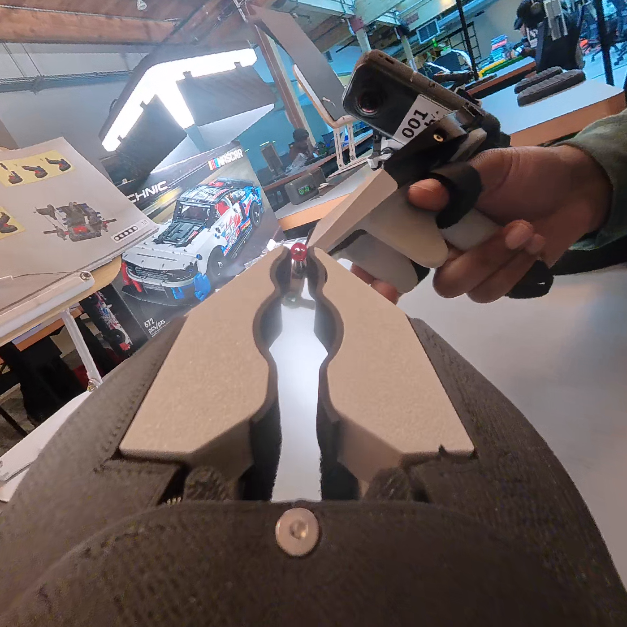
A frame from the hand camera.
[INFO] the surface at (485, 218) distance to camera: 22.0 cm
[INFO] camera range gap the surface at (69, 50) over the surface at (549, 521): 404.7 cm
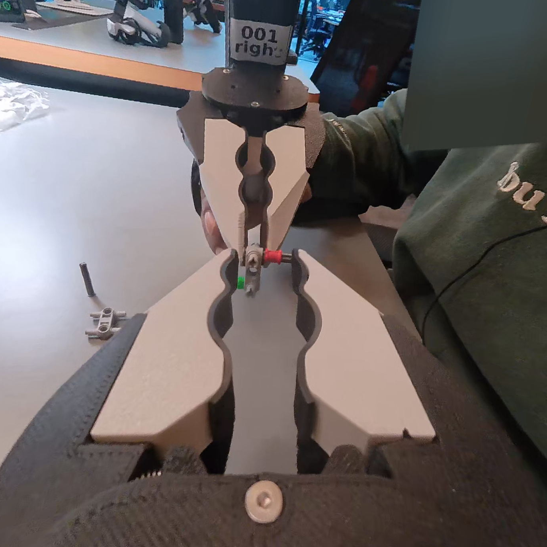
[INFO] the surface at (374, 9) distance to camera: 107.1 cm
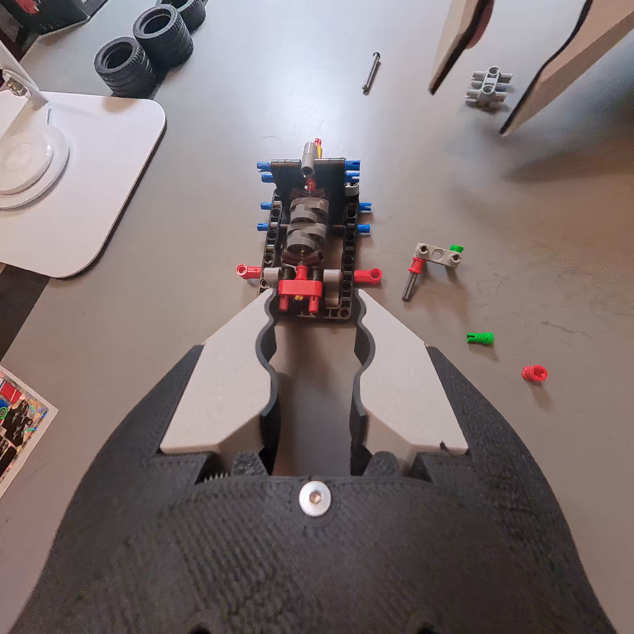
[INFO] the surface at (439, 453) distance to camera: 6.2 cm
